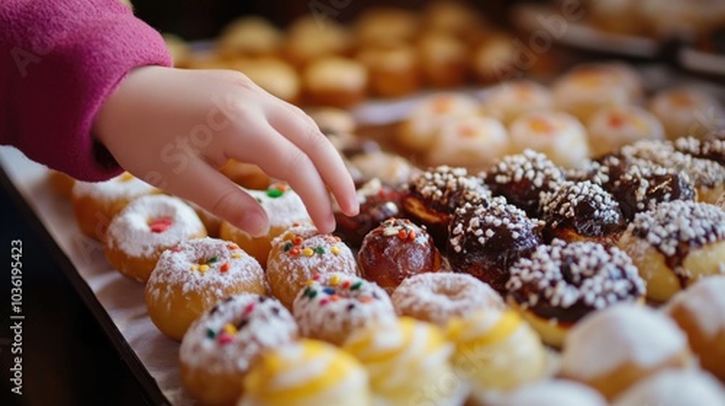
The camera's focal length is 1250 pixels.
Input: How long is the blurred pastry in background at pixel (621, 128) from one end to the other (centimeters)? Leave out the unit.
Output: 4.6
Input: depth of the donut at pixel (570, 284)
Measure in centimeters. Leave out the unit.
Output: 50.1
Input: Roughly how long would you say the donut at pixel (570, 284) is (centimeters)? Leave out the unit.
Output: 5.3
